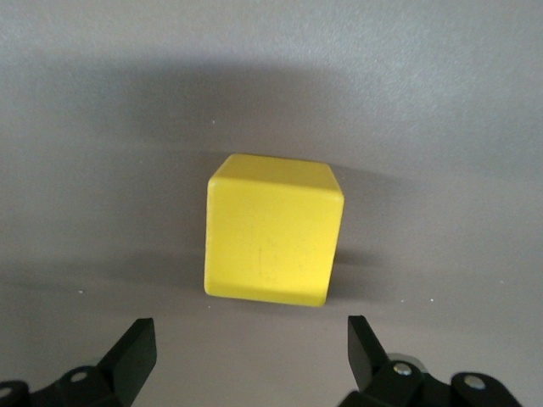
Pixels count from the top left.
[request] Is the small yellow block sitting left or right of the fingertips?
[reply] Right
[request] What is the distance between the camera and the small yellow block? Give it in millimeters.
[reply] About 122mm
